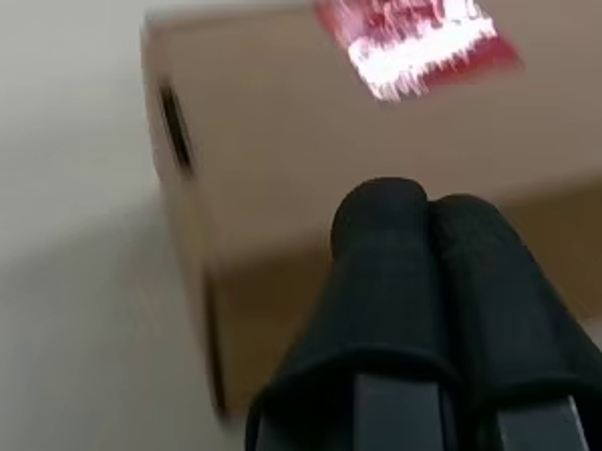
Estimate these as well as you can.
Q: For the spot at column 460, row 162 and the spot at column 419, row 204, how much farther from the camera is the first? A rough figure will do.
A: ~7 cm
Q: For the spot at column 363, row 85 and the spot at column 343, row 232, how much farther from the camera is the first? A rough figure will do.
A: ~10 cm
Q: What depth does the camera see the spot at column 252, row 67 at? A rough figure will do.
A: ~20 cm
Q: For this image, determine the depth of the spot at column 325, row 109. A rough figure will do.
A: ~19 cm
